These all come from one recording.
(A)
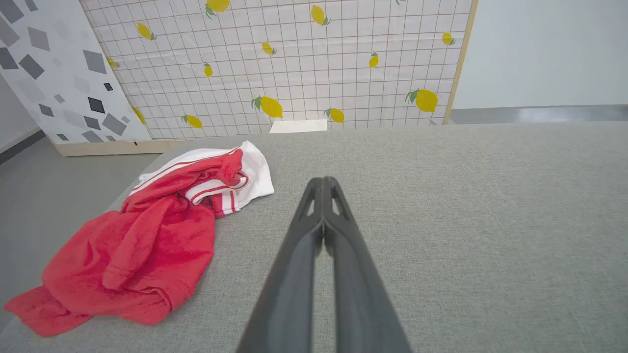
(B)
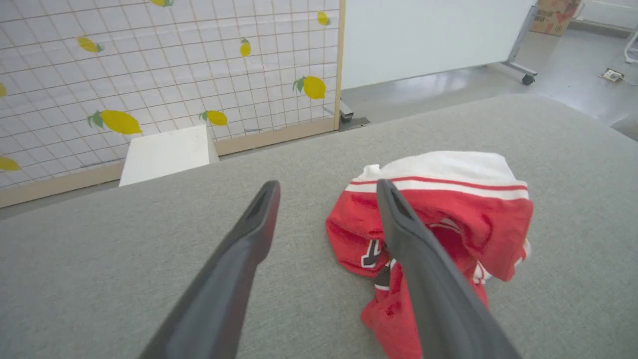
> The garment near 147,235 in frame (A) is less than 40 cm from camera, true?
yep
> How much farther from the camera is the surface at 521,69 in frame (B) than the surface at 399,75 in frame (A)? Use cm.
52.2 cm
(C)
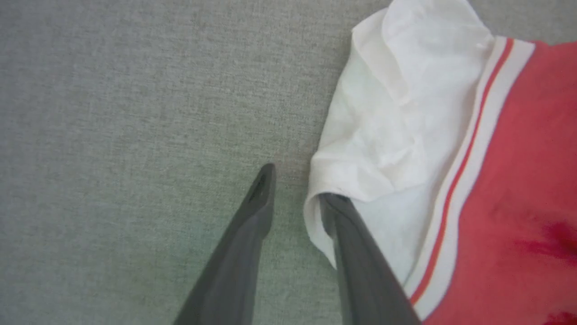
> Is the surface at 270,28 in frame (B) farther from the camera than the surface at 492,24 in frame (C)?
yep
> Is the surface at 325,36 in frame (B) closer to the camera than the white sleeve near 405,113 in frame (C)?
nope
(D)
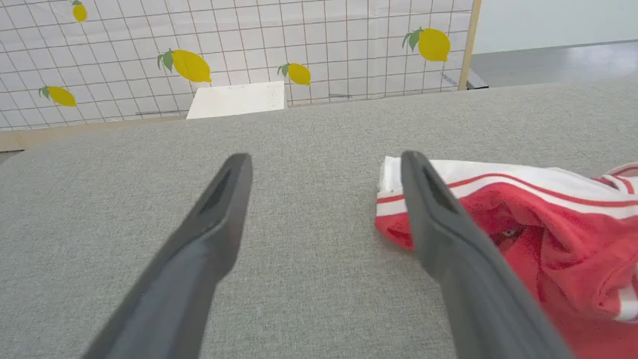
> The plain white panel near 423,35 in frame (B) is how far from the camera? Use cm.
around 107.9 cm
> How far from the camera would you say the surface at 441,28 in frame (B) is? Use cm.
around 108.8 cm
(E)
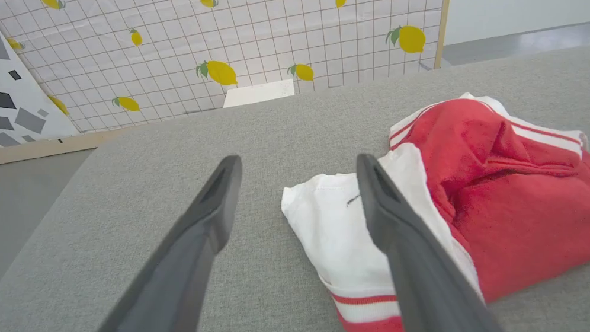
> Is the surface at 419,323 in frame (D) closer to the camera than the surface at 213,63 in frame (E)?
yep
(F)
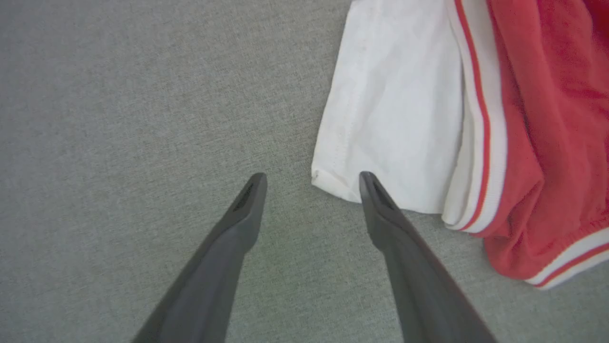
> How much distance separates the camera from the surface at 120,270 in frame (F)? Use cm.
around 14.3 cm
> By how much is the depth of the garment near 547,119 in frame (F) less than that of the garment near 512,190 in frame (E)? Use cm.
6.7 cm
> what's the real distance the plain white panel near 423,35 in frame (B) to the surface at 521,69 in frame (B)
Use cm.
around 75.6 cm
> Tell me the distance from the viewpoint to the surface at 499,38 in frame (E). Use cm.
around 105.2 cm
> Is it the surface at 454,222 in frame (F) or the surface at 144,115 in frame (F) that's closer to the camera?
the surface at 454,222 in frame (F)
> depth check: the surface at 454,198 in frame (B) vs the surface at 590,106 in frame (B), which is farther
the surface at 590,106 in frame (B)
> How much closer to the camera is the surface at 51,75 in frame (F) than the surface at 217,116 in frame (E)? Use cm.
24.8 cm
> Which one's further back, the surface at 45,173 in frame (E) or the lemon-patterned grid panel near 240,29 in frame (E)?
the surface at 45,173 in frame (E)
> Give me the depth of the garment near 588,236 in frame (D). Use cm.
around 17.4 cm
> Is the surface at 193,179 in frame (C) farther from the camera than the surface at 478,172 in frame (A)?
nope
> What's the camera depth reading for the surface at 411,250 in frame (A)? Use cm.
around 22.6 cm
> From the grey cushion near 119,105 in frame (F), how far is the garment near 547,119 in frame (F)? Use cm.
around 23.9 cm
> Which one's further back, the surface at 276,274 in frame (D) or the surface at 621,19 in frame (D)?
the surface at 621,19 in frame (D)
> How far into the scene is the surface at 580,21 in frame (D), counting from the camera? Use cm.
around 106.8 cm
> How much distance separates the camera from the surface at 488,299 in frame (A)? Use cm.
around 18.7 cm
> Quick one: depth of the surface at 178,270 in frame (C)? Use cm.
around 10.5 cm
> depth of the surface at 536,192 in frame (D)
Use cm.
around 18.8 cm
